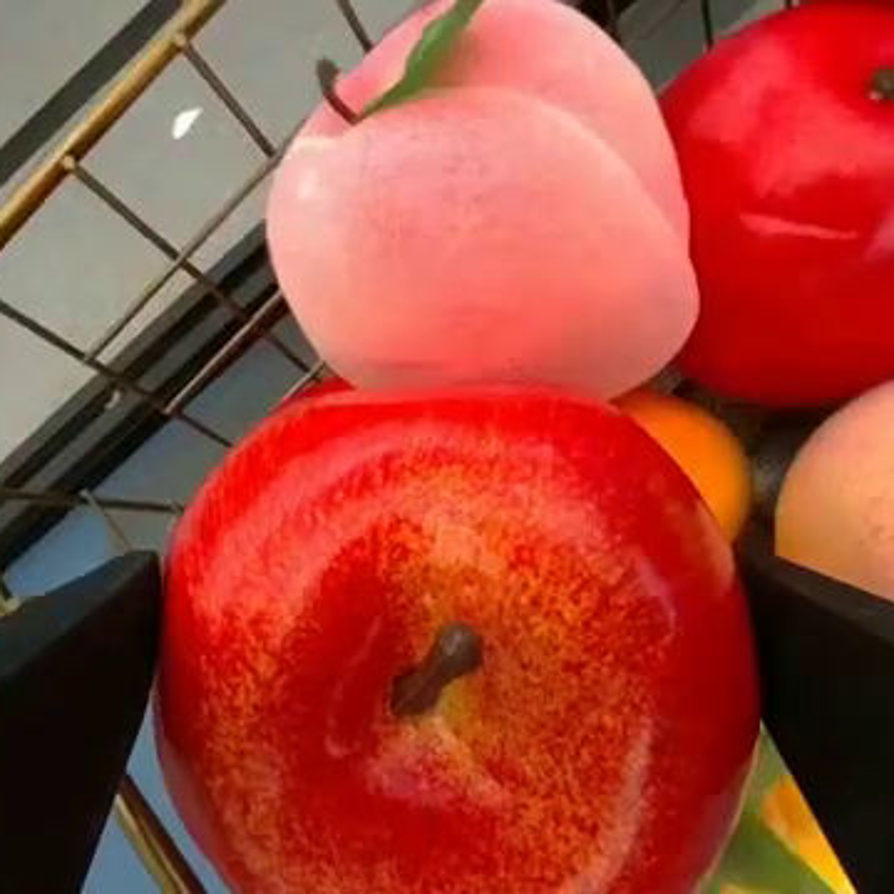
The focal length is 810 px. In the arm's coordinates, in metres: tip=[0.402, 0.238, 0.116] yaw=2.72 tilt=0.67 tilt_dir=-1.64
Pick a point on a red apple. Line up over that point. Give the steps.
Red apple: at (450, 656)
Spot straight below the gripper: (443, 595)
Error right in the picture: about 0.005 m
Error up in the picture: about -0.009 m
Picture right, in the arm's axes = (cos(yaw), sin(yaw)) = (cos(2.72), sin(2.72)) = (-0.912, 0.409)
Picture up, in the arm's axes = (-sin(yaw), cos(yaw)) = (-0.409, -0.912)
Move = error right * picture right + error up * picture up = 0.005 * (-0.912, 0.409) + (-0.009) * (-0.409, -0.912) = (-0.001, 0.010) m
Goal = tip + move = (0.402, 0.238) + (-0.001, 0.010) = (0.401, 0.248) m
Length of the move = sqrt((-0.001)^2 + 0.010^2) = 0.010 m
Lined up before moving (within 0.02 m)? 0.010 < 0.02, so yes
